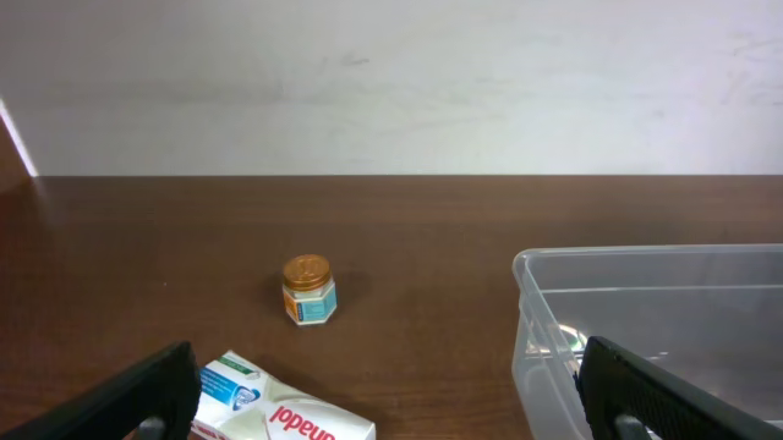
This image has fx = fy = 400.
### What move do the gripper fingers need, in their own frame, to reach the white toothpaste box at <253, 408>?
left by 8.3cm, down by 13.5cm, forward by 9.3cm

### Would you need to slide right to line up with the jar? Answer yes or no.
no

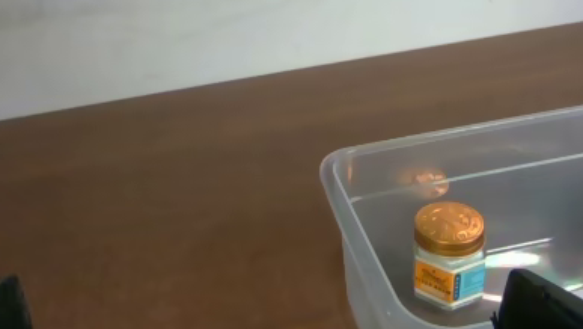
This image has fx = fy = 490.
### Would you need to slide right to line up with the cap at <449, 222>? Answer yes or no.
yes

